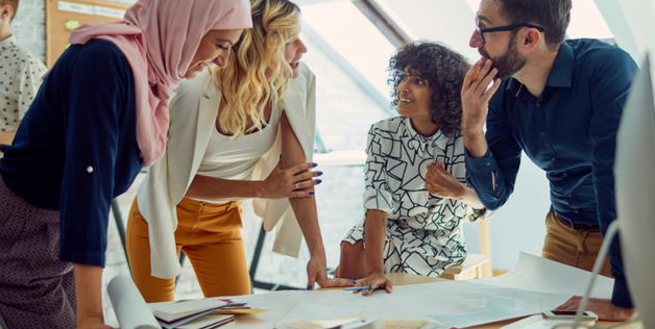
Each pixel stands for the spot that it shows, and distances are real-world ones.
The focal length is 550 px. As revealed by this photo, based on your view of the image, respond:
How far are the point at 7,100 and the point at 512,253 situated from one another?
4.01m

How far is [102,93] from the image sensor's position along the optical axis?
0.96m

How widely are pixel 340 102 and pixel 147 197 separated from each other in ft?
11.3

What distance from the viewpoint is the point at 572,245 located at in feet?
5.22

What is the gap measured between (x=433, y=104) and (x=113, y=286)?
1.23 meters

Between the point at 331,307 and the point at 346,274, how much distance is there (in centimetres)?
71

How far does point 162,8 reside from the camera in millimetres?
1205

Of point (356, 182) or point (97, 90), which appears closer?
point (97, 90)

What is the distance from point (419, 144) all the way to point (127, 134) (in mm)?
1061

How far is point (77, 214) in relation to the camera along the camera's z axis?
933 millimetres

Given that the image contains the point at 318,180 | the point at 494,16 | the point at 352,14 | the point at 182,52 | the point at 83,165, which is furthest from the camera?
the point at 352,14

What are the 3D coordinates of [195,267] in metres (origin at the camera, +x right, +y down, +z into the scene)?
(-0.43, 0.34, 1.83)

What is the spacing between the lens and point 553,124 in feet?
4.79

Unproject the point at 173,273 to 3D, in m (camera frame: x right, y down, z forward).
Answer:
(-0.44, 0.31, 1.60)

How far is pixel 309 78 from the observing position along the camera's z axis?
180cm

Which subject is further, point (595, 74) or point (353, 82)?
point (353, 82)

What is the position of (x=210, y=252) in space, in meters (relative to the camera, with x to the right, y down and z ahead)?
(-0.38, 0.28, 1.80)

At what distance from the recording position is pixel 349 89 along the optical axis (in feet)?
16.3

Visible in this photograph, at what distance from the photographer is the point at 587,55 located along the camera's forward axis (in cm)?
140

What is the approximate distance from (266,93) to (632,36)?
8.56 feet

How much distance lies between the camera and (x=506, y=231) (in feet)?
16.0

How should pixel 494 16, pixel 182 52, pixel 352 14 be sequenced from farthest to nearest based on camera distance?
pixel 352 14 → pixel 494 16 → pixel 182 52

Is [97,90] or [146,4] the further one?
[146,4]
